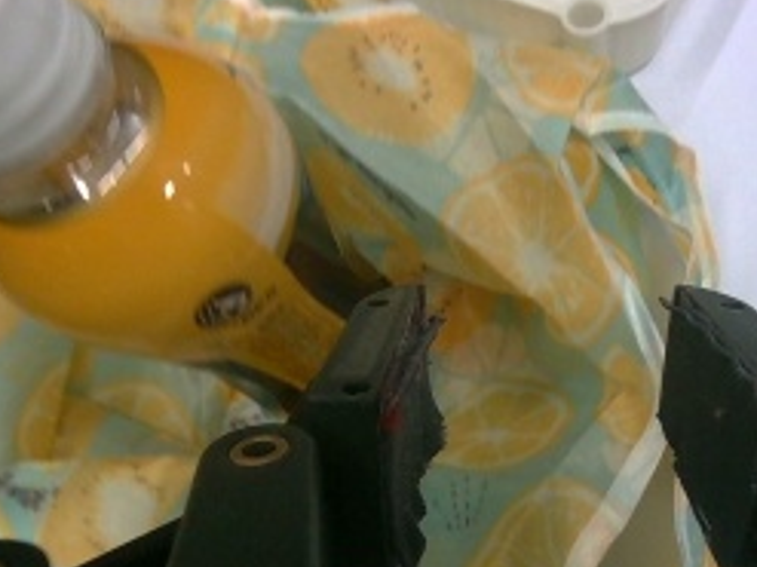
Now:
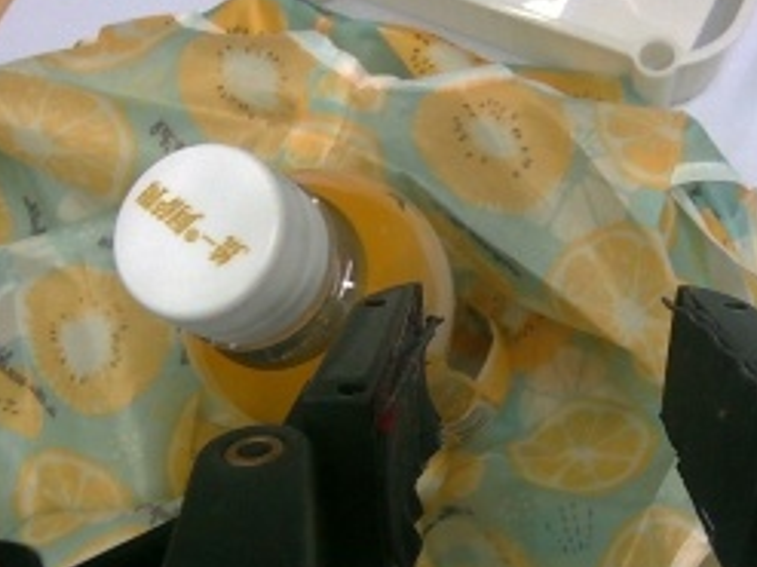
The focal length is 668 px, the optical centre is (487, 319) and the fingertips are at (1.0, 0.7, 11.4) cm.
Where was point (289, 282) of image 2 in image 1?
[11, 78]
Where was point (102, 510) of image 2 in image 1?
out of view
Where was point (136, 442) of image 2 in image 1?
out of view
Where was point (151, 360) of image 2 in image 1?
[6, 309]
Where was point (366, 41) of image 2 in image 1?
out of view
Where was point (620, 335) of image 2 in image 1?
[524, 282]
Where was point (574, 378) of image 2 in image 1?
[493, 359]
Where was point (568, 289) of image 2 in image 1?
[465, 228]
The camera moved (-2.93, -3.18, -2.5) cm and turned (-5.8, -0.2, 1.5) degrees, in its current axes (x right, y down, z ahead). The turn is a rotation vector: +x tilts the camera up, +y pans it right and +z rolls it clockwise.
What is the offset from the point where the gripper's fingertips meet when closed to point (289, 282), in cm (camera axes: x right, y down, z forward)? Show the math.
Match in image 1: (11, 78)
Lens distortion: small
Corrected for the turn = (11, 78) rotated by (5.8, 0.2, -1.5) degrees = (-13, 12)
Disparity in x = -13 − 289 = -302 px
Pixels from centre = -13 − 487 = -500 px
Depth = (focal length × move right − pixels from centre × move ahead) ÷ disparity = (668 × (-2.93) − (-500) × (-2.5)) ÷ (-302) = (-1957.24 − 1250) ÷ (-302) = -3207.24 ÷ (-302) = 10.6 cm
Right of the camera = (x − centre x) × depth ÷ focal length = (289 − 487) × 10.6 ÷ 668 = -3.1 cm
Down from the camera = (y − centre y) × depth ÷ focal length = (282 − 319) × 10.6 ÷ 668 = -0.6 cm
Offset = (right, down, depth) − fingertips = (-3.1, -0.6, 10.6) − (1.0, 0.7, 11.4) = (-4.1, -1.3, -0.8) cm
Between the fingers? maybe
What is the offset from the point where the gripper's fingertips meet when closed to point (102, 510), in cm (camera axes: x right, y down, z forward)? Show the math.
Match in image 1: out of view, so can't triangulate
Depth by eye ≈ 21.0 cm
Right of the camera = (x − centre x) × depth ÷ focal length = (102 − 487) × 21.0 ÷ 668 = -12.1 cm
Down from the camera = (y − centre y) × depth ÷ focal length = (510 − 319) × 21.0 ÷ 668 = 6.0 cm
Offset = (right, down, depth) − fingertips = (-12.1, 6.0, 21.0) − (1.0, 0.7, 11.4) = (-13.1, 5.3, 9.6) cm
Between the fingers? no
